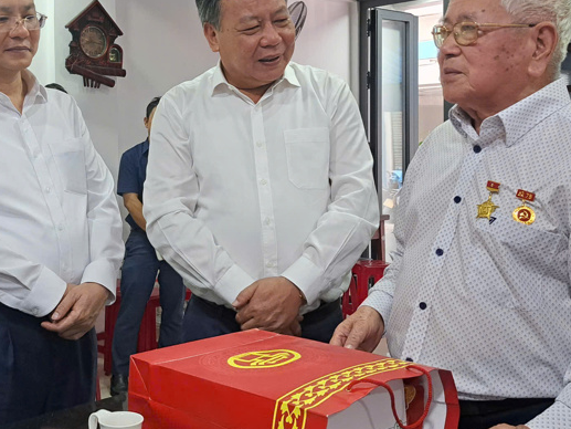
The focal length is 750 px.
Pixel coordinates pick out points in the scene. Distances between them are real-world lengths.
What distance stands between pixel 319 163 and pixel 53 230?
75 centimetres

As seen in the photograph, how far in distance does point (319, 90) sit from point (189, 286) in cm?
67

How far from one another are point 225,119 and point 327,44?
492 centimetres

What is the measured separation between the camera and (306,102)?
2.14m

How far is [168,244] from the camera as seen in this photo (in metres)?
2.02

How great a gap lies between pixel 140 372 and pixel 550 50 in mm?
978

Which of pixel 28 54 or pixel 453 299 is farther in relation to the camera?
pixel 28 54

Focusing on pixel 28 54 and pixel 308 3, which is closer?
pixel 28 54

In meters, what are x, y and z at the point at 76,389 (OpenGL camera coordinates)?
(-0.56, -0.47, -1.99)

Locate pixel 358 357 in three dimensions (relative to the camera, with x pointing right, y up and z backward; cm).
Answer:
(11, -23, -125)

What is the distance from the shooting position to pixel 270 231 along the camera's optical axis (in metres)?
2.05

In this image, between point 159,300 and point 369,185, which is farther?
point 159,300

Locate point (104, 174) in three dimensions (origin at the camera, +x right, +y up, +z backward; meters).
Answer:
(-0.55, 0.12, -2.24)

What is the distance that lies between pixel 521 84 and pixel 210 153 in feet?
2.90

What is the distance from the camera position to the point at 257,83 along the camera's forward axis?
212 centimetres

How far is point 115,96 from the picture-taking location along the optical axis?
5.02 meters

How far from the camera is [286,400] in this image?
40.6 inches

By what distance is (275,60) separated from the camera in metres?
2.05

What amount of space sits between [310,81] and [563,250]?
100 centimetres

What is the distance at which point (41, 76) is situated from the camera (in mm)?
4562

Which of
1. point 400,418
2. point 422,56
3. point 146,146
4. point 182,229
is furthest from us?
point 422,56

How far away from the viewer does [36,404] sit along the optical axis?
190 cm

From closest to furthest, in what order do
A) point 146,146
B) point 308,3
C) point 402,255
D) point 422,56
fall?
point 402,255, point 146,146, point 308,3, point 422,56
